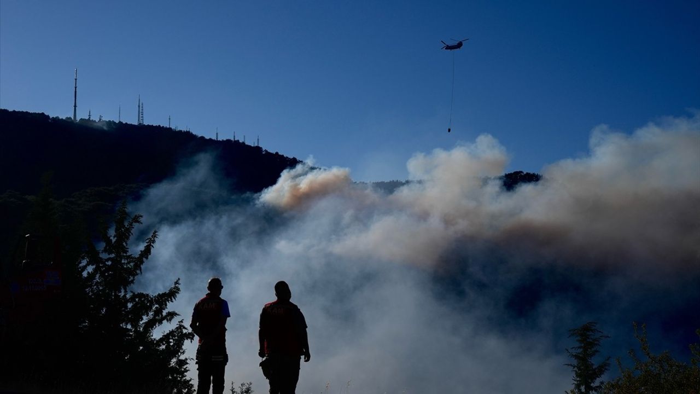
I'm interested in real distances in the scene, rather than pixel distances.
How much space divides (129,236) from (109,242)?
111 centimetres

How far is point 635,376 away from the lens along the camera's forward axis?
18047mm

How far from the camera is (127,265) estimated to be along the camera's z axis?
2884 centimetres

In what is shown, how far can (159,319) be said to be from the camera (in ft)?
99.9

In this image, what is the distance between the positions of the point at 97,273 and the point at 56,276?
43.1 feet

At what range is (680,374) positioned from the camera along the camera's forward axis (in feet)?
56.9

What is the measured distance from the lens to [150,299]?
30.2 meters

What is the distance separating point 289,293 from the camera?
35.2 feet

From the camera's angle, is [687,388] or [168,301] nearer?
[687,388]

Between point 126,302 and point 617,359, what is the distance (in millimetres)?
18239

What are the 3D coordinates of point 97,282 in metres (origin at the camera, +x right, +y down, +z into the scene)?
(-10.27, 3.46, 27.16)

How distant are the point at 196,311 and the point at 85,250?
19.0 metres

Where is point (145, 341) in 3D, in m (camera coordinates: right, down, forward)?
(-7.69, 5.43, 25.12)

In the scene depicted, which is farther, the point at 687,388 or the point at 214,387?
the point at 687,388

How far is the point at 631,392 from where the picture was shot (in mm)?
17625

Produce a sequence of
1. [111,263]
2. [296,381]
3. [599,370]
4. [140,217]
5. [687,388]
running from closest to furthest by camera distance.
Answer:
[296,381]
[687,388]
[111,263]
[140,217]
[599,370]

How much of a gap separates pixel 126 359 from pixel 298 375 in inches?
528

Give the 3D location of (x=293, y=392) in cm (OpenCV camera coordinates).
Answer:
(-94, 323, 1102)

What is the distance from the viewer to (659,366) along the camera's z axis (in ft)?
58.2

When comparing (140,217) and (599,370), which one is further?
(599,370)

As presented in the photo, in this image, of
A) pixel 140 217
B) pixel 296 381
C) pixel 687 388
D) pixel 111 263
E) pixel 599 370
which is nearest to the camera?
pixel 296 381

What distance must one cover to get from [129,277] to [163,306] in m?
3.41

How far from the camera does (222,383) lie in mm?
11438
